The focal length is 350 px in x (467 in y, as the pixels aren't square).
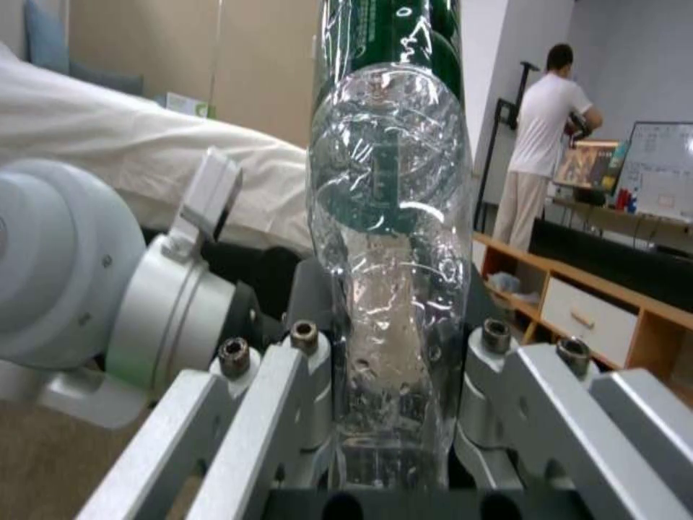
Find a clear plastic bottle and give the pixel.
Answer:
(390, 217)

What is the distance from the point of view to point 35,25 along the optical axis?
2752 millimetres

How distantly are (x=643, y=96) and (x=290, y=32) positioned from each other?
425.6 cm

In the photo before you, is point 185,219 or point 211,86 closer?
point 185,219

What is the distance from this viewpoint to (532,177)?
2820mm

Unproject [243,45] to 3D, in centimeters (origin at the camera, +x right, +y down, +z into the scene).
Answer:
(-104.4, -163.5, 355.2)

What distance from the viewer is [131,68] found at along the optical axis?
10.592 feet

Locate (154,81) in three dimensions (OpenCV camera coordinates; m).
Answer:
(-1.821, -1.270, 3.309)

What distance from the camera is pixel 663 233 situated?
101.32 inches

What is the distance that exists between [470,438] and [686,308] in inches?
85.30

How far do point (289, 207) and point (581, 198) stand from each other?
3.309m

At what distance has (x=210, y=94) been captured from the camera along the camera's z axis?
11.417 feet

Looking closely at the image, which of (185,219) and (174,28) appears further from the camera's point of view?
(174,28)

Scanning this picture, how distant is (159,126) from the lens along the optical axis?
2.806 ft

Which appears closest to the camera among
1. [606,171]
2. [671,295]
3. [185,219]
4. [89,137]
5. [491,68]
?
[185,219]

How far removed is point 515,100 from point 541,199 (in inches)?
72.32

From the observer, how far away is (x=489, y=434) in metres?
0.089

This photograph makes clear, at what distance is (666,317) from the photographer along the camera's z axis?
144.5 centimetres
